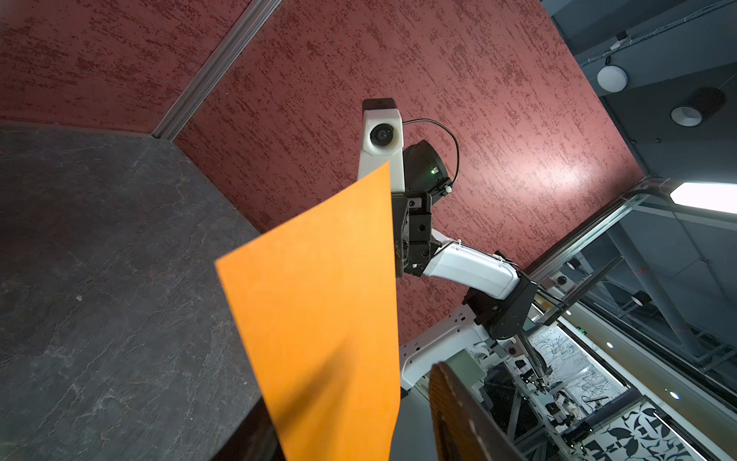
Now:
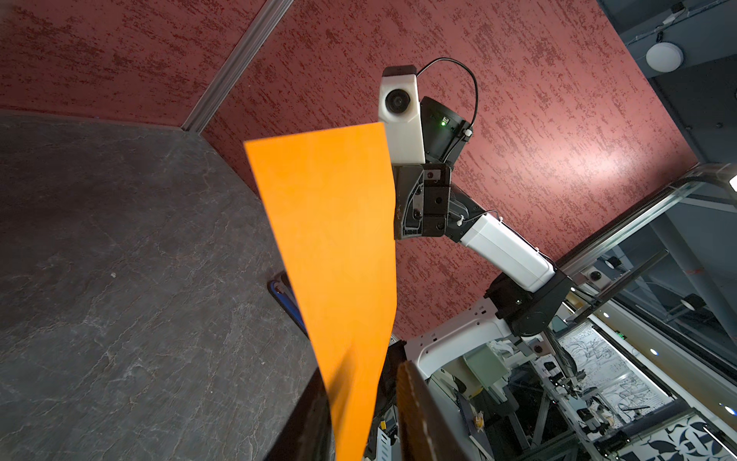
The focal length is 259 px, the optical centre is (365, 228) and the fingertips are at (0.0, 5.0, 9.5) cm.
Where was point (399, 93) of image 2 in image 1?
[384, 127]
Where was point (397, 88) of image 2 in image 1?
[382, 122]
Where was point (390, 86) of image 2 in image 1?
[375, 120]
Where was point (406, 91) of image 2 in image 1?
[391, 125]
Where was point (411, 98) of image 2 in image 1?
[396, 132]
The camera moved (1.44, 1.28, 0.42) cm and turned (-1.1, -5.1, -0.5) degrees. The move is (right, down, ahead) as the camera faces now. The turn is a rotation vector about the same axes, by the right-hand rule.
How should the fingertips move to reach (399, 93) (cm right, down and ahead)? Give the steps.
Same point in image 1: (384, 127)
Lens distortion: small, but non-square pixels can throw off triangulation
Estimated depth ≈ 22.3 cm
Right of the camera ≈ 2.9 cm
Down from the camera ≈ -10.8 cm
From the fingertips = (right, down, depth) - fingertips = (2.9, -10.8, 22.3) - (0.0, 5.0, 9.5) = (2.9, -15.8, 12.8) cm
Would closing now pinch that exact spot? no
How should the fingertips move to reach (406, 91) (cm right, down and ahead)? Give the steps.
Same point in image 1: (391, 125)
Lens distortion: small, but non-square pixels can throw off triangulation
Estimated depth ≈ 22.1 cm
Right of the camera ≈ 3.4 cm
Down from the camera ≈ -11.0 cm
From the fingertips = (right, down, depth) - fingertips = (3.4, -11.0, 22.1) - (0.0, 5.0, 9.5) = (3.4, -16.0, 12.6) cm
Would closing now pinch that exact spot? no
